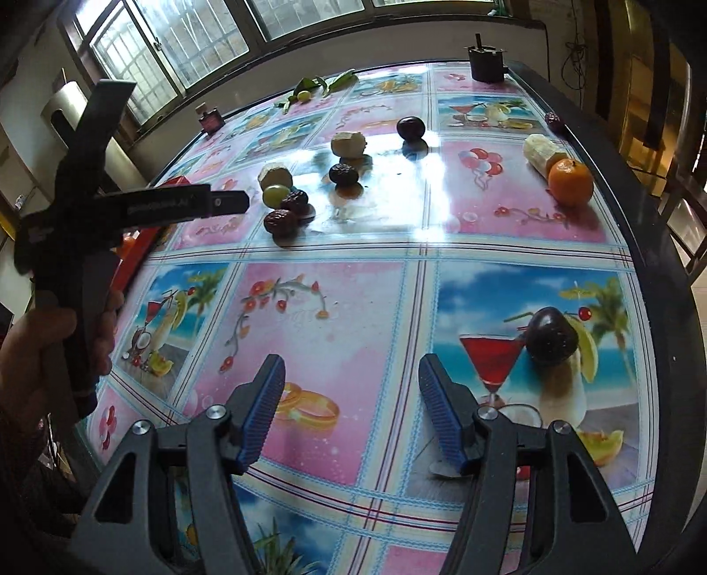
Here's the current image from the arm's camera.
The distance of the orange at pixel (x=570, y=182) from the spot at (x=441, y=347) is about 14.6 centimeters.
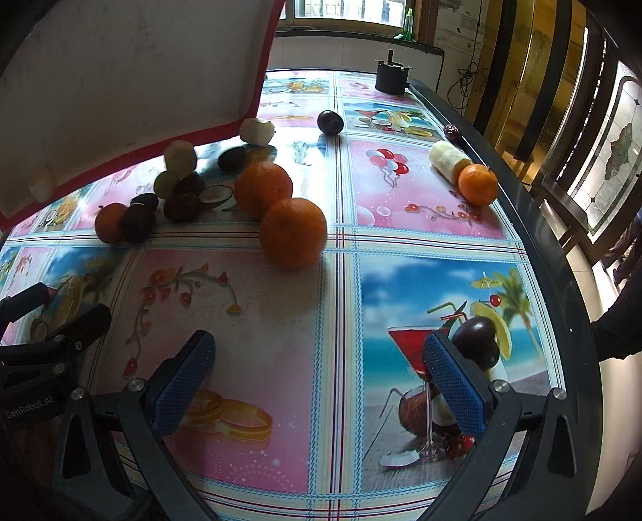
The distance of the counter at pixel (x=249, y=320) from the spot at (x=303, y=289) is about 3.3 centimeters.
